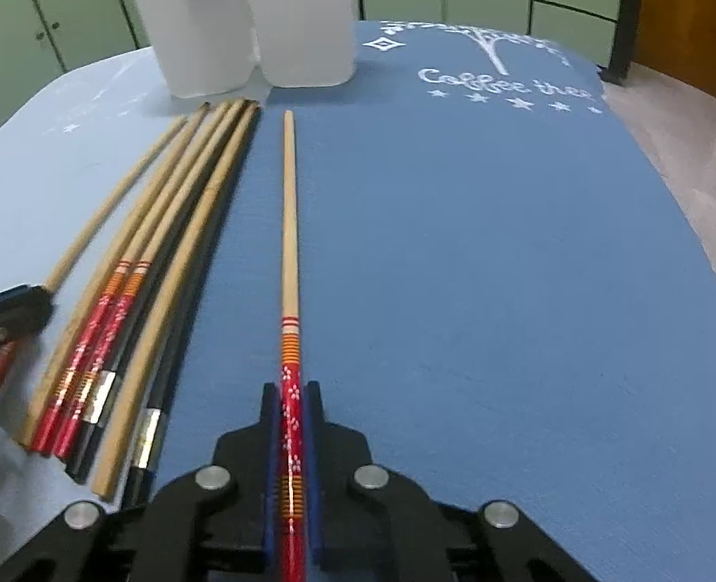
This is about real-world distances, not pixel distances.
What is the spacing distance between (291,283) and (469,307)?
6.6cm

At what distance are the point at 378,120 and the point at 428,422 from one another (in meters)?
0.175

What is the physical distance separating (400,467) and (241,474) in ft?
0.179

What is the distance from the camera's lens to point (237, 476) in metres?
0.076

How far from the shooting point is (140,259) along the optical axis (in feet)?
0.537

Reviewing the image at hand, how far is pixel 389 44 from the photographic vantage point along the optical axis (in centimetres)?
30.8

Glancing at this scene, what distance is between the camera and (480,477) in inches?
4.42

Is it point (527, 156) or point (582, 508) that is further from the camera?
point (527, 156)

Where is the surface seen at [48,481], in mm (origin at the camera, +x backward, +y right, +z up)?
(-106, -105, -68)

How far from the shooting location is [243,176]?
201 millimetres

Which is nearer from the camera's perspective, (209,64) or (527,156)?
(527,156)

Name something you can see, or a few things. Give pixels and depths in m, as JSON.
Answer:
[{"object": "holders", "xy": [248, 18], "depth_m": 0.233}]

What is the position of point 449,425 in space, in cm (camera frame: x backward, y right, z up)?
(-12.3, 2.9, -4.1)

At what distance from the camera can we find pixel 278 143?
0.219 metres

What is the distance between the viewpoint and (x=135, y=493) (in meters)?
0.102

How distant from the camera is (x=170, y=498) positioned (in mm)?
64

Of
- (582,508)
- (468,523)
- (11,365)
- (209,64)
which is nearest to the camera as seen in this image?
(468,523)
